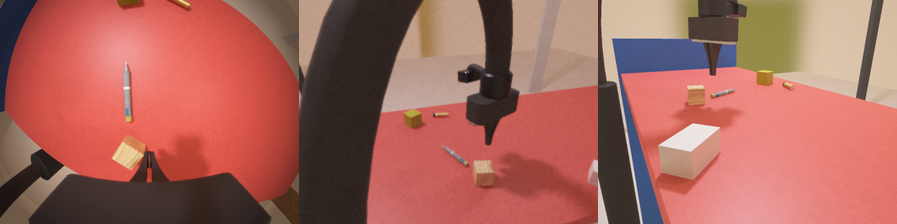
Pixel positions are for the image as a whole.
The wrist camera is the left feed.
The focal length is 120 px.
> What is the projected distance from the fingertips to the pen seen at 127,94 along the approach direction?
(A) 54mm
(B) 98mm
(A)
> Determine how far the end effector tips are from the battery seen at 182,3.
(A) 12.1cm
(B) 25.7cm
(B)
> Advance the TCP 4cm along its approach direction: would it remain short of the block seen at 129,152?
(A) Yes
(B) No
(B)
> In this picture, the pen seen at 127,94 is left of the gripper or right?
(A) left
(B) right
(A)
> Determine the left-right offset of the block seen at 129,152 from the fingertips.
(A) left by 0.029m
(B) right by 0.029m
(A)
